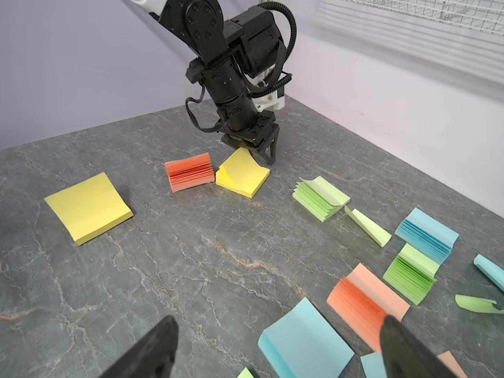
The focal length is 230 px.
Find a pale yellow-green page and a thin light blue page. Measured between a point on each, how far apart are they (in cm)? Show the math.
Pale yellow-green page: pixel (88, 206), depth: about 34.2 cm
Thin light blue page: pixel (317, 354), depth: about 24.6 cm
Gap across the image: about 35.4 cm
Depth gap = 34.2 - 24.6 = 9.6 cm
Straight-line distance = sqrt(gap across the image^2 + depth gap^2) = sqrt(35.4^2 + 9.6^2) = 36.7 cm
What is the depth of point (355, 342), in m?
0.273
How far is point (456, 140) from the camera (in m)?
0.474
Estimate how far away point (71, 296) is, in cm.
28.0
